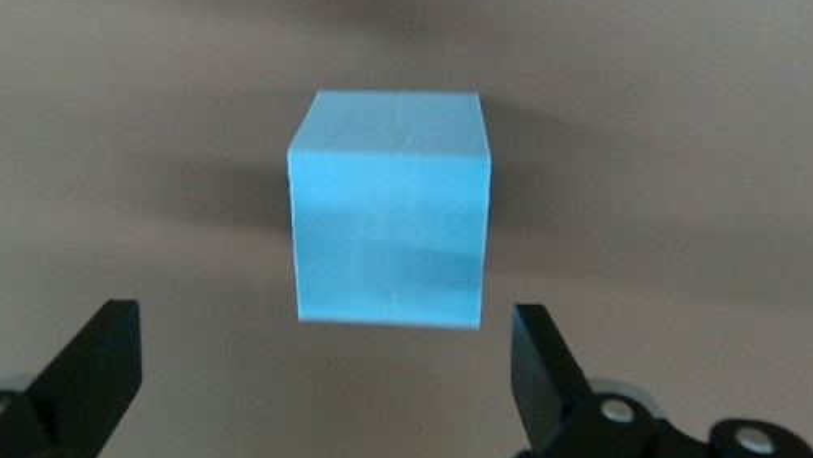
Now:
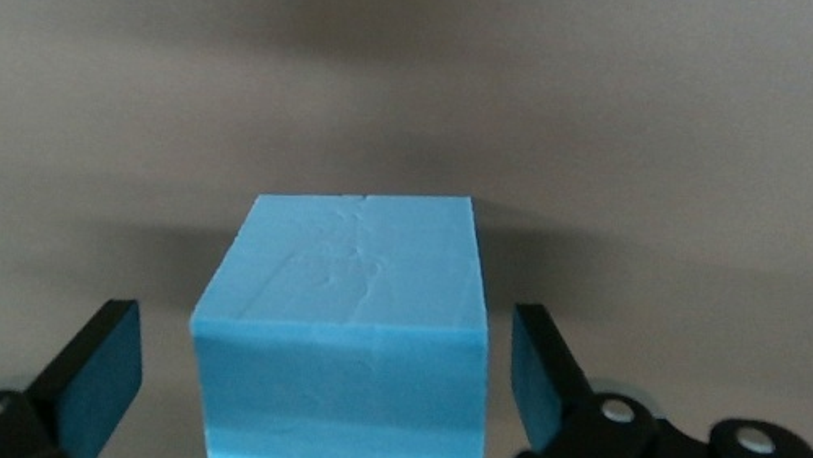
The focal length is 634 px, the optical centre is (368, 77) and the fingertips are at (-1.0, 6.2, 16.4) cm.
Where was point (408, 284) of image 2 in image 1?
[434, 140]
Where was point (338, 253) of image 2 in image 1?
[383, 121]
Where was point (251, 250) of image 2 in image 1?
[321, 119]
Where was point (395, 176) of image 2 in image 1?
[420, 85]
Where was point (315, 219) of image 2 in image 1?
[364, 104]
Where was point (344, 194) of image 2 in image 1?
[383, 91]
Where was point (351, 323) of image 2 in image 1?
[398, 154]
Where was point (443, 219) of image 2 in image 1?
[459, 104]
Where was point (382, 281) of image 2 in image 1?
[417, 134]
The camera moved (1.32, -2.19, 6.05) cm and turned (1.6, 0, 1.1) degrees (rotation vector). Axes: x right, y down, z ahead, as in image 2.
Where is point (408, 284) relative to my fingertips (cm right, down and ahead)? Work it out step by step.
In image 1: (434, 140)
Lens distortion: small
Without the rotation = (434, 140) rotated by (-1.6, 0, -1.1) degrees = (436, 157)
Shift in y = 157 - 284 = -127 px
Pixels from centre = 157 - 77 = 80 px
Depth = (focal length × move down - pixels from centre × move ahead) / shift = (634 × (-2.19) - 80 × 6.05) / (-127) = (-1388.46 - 484) / (-127) = -1872.46 / (-127) = 14.7 cm
Right of the camera = (x - centre x) × depth / focal length = (408 - 368) × 14.7 / 634 = 0.9 cm
Down from the camera = (y - centre y) × depth / focal length = (284 - 77) × 14.7 / 634 = 4.8 cm
Offset = (right, down, depth) - fingertips = (0.9, 4.8, 14.7) - (-1.0, 6.2, 16.4) = (1.9, -1.4, -1.7) cm
Between the fingers? maybe
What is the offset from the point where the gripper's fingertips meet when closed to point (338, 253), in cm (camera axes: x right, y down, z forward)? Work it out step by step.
In image 1: (383, 121)
Lens distortion: small
Without the rotation = (383, 121) rotated by (-1.6, 0, -1.1) degrees = (384, 139)
Shift in y = 139 - 253 = -114 px
Pixels from centre = 139 - 77 = 62 px
Depth = (focal length × move down - pixels from centre × move ahead) / shift = (634 × (-2.19) - 62 × 6.05) / (-114) = (-1388.46 - 375.1) / (-114) = -1763.56 / (-114) = 15.5 cm
Right of the camera = (x - centre x) × depth / focal length = (338 - 368) × 15.5 / 634 = -0.7 cm
Down from the camera = (y - centre y) × depth / focal length = (253 - 77) × 15.5 / 634 = 4.3 cm
Offset = (right, down, depth) - fingertips = (-0.7, 4.3, 15.5) - (-1.0, 6.2, 16.4) = (0.3, -1.9, -0.9) cm
Between the fingers? no
